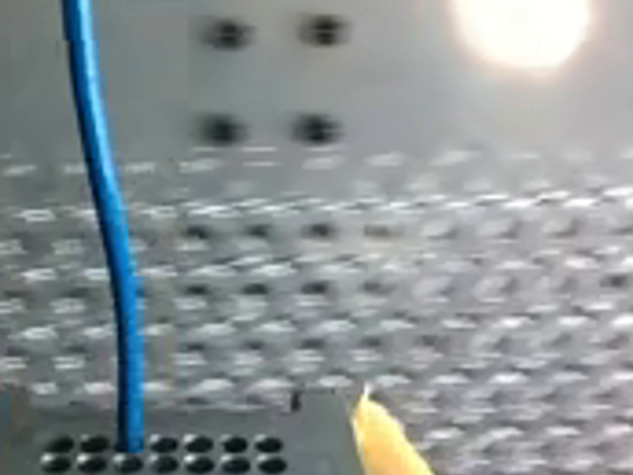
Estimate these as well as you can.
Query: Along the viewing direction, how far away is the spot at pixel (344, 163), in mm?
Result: around 363 millimetres
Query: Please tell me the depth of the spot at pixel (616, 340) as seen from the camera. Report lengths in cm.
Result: around 40 centimetres
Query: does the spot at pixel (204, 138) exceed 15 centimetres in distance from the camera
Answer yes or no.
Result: yes
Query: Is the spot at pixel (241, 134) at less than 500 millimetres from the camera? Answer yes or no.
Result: yes
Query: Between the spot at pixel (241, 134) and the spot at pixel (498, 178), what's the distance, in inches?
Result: around 3 inches
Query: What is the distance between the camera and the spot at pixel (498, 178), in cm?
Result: around 37 centimetres
